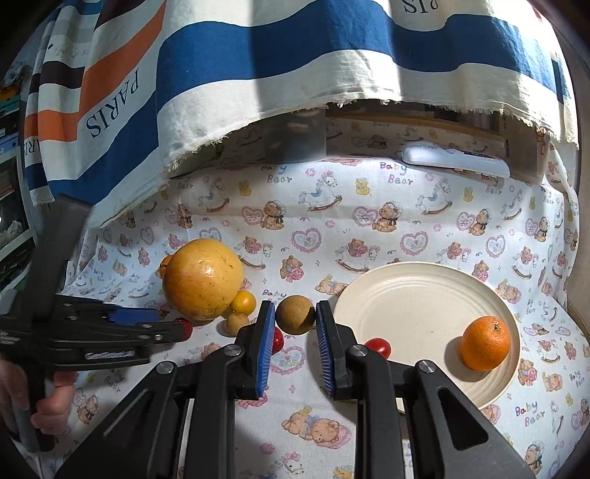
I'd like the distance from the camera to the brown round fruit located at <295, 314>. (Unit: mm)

119 mm.

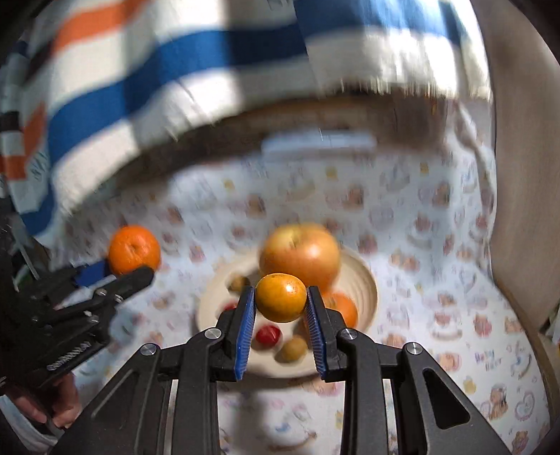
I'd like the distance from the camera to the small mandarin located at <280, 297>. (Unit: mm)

107 mm.

